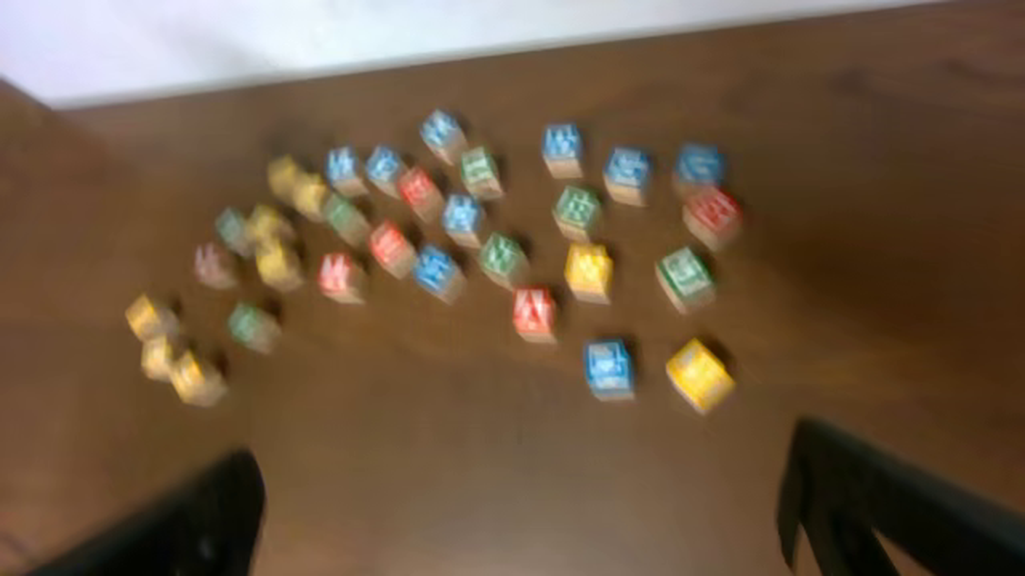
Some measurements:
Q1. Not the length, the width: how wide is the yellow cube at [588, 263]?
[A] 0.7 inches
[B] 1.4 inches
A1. [B]

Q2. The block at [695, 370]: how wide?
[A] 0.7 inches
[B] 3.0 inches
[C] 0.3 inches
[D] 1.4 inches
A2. [D]

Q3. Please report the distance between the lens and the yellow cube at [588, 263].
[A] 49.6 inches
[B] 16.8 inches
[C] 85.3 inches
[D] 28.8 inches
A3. [B]

